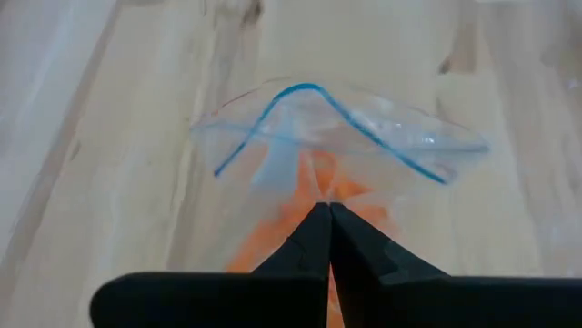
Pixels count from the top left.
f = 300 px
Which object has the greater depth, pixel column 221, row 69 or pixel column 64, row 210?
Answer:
pixel column 221, row 69
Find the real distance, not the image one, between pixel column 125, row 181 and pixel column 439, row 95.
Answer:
226 mm
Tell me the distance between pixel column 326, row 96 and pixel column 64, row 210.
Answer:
193 mm
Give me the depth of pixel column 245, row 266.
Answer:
173 mm
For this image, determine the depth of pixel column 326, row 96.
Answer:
214 mm
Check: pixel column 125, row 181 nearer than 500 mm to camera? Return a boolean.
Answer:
true
